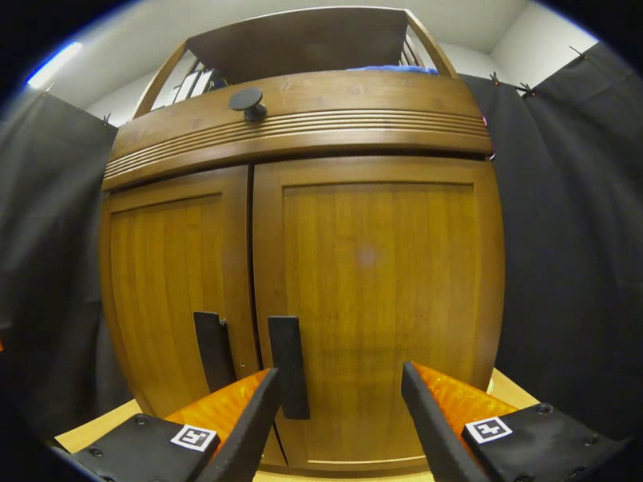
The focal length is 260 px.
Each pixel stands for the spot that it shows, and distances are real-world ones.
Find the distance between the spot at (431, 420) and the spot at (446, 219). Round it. I'd say 22 cm.
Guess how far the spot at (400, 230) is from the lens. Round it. About 25 cm from the camera.
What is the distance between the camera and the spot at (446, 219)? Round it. 24 cm or so.
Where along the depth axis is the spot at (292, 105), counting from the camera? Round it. Roughly 28 cm.
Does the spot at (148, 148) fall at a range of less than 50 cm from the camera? yes
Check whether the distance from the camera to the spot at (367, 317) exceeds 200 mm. yes
